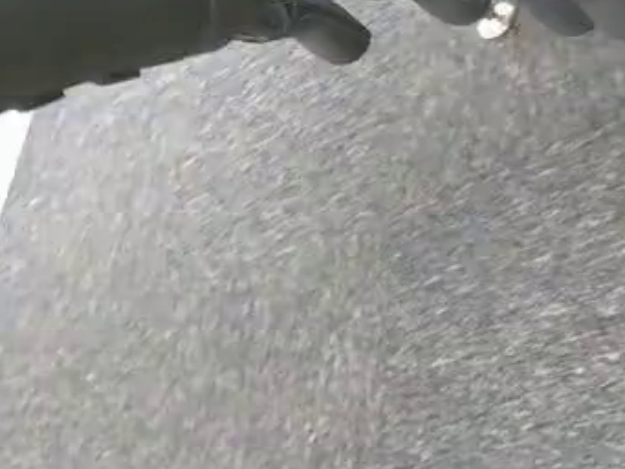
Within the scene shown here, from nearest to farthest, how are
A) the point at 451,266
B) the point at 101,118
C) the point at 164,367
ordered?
the point at 451,266
the point at 164,367
the point at 101,118

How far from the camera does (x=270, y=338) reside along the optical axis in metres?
0.889

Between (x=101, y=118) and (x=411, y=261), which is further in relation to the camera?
(x=101, y=118)

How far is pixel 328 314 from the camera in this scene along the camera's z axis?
32.83 inches

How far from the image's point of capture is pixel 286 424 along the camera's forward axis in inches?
32.25

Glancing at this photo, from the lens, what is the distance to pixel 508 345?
652 mm

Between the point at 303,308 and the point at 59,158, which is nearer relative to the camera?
the point at 303,308

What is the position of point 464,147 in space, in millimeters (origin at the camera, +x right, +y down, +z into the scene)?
(151, -87, 784)

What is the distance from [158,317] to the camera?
107.1 centimetres

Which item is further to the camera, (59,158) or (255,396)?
(59,158)

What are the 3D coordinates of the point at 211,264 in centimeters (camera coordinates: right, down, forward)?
(-11.9, 3.8, 103.1)

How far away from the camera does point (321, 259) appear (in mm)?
879

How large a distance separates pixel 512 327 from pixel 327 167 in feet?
1.154

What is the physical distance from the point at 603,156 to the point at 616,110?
1.77 inches

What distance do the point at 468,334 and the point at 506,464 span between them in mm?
126

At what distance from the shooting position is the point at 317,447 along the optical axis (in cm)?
77.4

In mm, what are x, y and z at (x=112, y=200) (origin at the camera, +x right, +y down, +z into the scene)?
(-297, -50, 1311)

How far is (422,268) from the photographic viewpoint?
2.500 feet

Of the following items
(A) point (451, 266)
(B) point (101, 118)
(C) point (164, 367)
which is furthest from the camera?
(B) point (101, 118)

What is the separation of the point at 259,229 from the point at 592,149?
444mm

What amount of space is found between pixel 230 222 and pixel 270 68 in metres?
0.230

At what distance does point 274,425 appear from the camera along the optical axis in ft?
2.732

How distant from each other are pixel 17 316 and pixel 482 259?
915 mm
